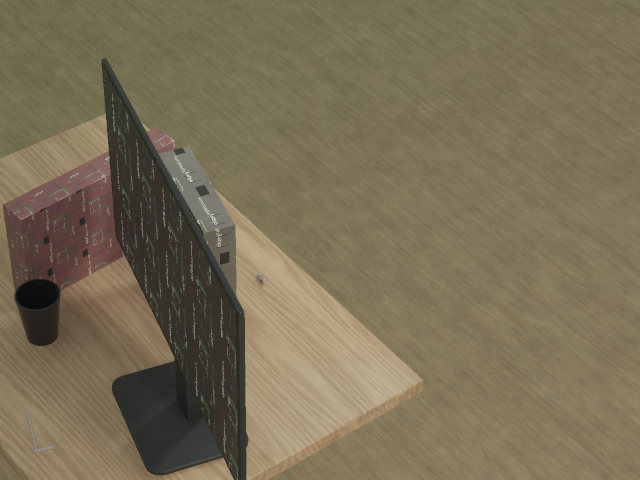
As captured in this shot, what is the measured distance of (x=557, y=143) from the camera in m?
4.520

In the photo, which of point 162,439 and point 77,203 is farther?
point 77,203

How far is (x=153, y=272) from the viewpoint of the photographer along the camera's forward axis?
8.345ft

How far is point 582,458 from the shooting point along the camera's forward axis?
3.687 m

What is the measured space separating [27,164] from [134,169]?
684 millimetres

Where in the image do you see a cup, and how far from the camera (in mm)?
(39, 310), 2692 mm

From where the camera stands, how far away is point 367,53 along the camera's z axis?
15.785 ft

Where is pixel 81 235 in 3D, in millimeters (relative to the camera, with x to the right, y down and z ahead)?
(-408, -8, 2822)

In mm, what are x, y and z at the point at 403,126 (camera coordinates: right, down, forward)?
(231, -314, 4561)

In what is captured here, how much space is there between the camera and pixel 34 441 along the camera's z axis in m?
2.602

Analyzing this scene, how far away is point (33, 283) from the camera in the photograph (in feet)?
9.011

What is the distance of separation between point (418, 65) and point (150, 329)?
2159 mm

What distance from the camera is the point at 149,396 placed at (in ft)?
8.762

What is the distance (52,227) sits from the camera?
9.057ft

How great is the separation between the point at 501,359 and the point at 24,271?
1476 millimetres

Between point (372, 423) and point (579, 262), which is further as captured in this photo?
point (579, 262)

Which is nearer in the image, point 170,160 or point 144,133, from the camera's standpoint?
point 144,133

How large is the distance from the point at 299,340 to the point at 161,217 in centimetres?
48.1
